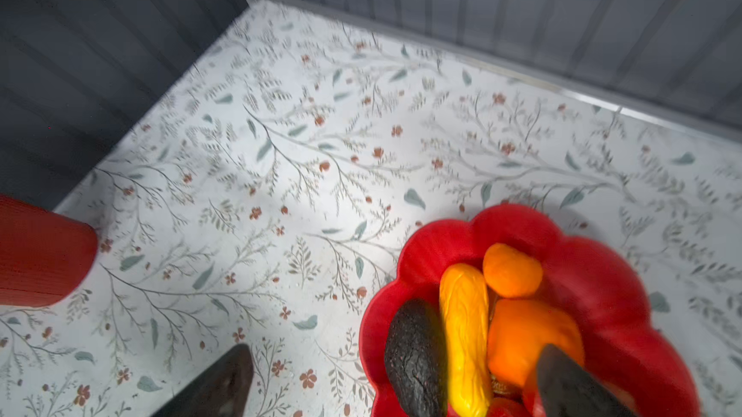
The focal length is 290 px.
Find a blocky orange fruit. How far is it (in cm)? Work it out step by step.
Location: (524, 332)
Edges: (487, 343), (582, 343)
Apparent span = 582 - 487 = 95 px
Actual span: about 7.3 cm
Depth = focal length * actual span / apparent span = 290 * 7.3 / 95 = 22.3 cm
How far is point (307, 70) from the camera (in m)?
0.465
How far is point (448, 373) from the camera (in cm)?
24.4
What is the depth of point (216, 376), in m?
0.077
